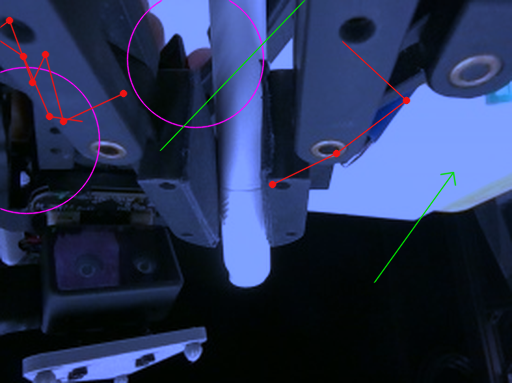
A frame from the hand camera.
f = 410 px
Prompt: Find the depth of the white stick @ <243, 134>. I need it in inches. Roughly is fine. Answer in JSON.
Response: {"result_in": 4}

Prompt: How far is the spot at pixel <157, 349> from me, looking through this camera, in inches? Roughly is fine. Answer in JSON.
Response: {"result_in": 6}

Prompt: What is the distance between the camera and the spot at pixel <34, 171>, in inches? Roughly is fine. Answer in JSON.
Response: {"result_in": 6}

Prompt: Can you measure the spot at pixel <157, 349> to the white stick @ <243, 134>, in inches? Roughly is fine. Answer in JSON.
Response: {"result_in": 4}

